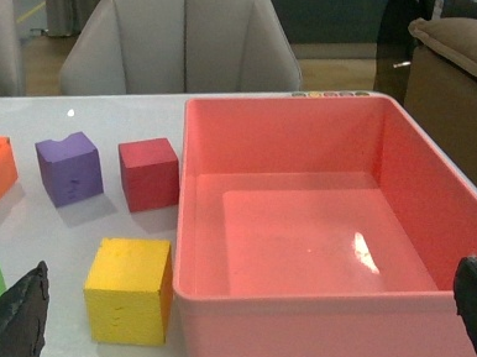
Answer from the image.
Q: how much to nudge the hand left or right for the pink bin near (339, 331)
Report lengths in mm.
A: Right by 90 mm
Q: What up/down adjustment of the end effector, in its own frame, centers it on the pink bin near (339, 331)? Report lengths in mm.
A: Down by 192 mm
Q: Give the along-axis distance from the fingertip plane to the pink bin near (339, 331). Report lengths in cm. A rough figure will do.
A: 15 cm
